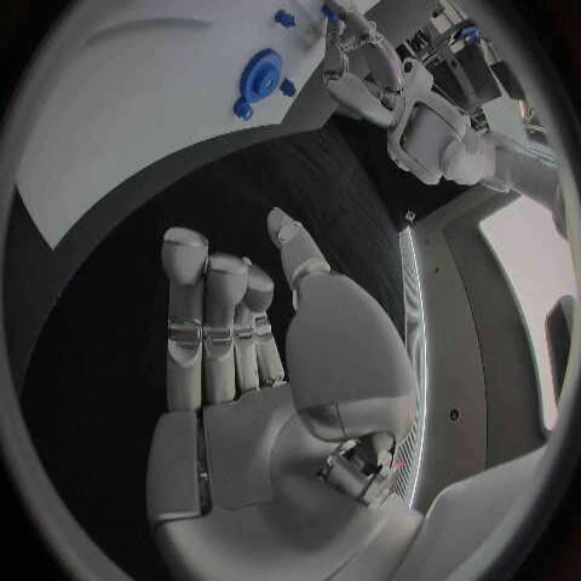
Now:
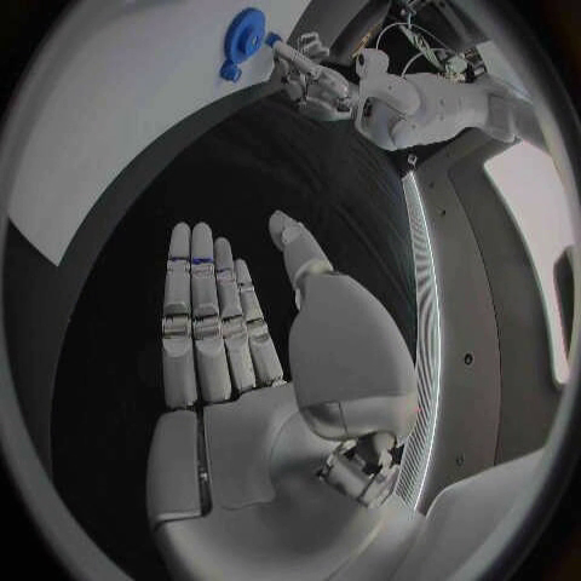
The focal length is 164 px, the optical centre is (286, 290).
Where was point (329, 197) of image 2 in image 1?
[326, 244]
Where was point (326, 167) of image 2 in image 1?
[326, 214]
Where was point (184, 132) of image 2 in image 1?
[192, 157]
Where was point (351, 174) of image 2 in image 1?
[350, 224]
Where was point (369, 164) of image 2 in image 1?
[368, 215]
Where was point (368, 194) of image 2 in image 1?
[364, 244]
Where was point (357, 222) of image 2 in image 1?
[351, 271]
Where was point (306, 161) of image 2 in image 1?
[308, 205]
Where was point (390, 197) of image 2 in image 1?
[385, 250]
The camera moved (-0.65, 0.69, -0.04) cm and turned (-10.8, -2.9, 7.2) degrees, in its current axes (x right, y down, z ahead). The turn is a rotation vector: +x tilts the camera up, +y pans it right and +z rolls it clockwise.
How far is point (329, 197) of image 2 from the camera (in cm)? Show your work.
In image 1: (326, 244)
Lens distortion: too large to triangulate
Estimated depth ~ 100.1 cm
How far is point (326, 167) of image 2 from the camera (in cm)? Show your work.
In image 1: (326, 214)
Lens distortion: too large to triangulate
Estimated depth ~ 105.6 cm
